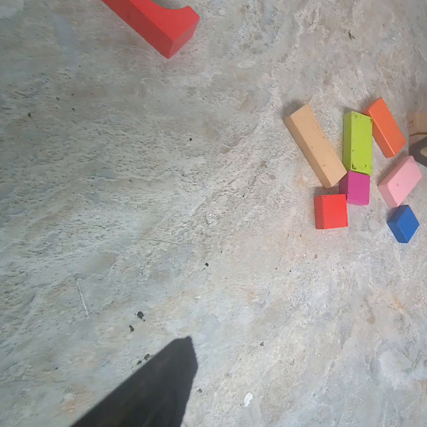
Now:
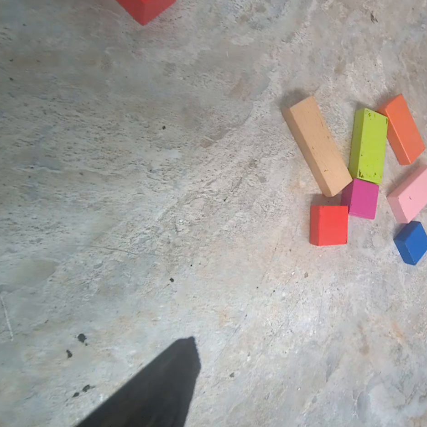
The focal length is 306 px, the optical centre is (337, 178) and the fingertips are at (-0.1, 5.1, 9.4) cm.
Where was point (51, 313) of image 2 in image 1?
[115, 295]
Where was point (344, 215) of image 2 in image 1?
[342, 202]
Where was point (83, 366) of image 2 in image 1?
[143, 338]
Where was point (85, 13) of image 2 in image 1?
[124, 53]
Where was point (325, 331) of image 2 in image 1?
[336, 304]
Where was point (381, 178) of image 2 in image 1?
[371, 169]
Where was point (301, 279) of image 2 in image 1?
[311, 260]
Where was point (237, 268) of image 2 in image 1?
[258, 252]
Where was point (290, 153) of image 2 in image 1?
[293, 154]
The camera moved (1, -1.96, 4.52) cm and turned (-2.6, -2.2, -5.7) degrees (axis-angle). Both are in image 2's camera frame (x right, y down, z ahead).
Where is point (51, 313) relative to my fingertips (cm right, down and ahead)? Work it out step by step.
Match in image 1: (115, 295)
Lens distortion: small
With the camera's turn undone = (115, 295) rotated by (2.6, 2.2, 5.7) degrees = (126, 256)
Shift in x = 126 - 51 = 75 px
Pixels from centre = 126 - 337 = -211 px
Depth = (focal length · move right - pixels from centre · move ahead) / shift = (306 · 1 - (-211) · 4.52) / 75 = (306 - (-953.72)) / 75 = 1259.72 / 75 = 16.8 cm
Right of the camera ≈ -15.8 cm
Down from the camera ≈ 6.9 cm
From the fingertips = (right, down, depth) - fingertips = (-15.8, 6.9, 16.8) - (-0.1, 5.1, 9.4) = (-15.7, 1.8, 7.4) cm
If I closed now, would that point be between the fingertips? no
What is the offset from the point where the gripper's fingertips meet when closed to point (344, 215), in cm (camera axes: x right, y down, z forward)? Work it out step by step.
Match in image 1: (342, 202)
Lens distortion: small
With the camera's turn undone = (342, 202) rotated by (2.6, 2.2, 5.7) degrees = (352, 189)
Shift in y = 189 - 215 = -26 px
Pixels from centre = 189 - 178 = 11 px
Depth = (focal length · move down - pixels from centre · move ahead) / shift = (306 · (-1.96) - 11 · 4.52) / (-26) = (-599.76 - 49.72) / (-26) = -649.48 / (-26) = 25.0 cm
Right of the camera ≈ 0.6 cm
Down from the camera ≈ 2.8 cm
From the fingertips = (right, down, depth) - fingertips = (0.6, 2.8, 25.0) - (-0.1, 5.1, 9.4) = (0.7, -2.3, 15.6) cm
If I closed now, would that point be between the fingertips? no
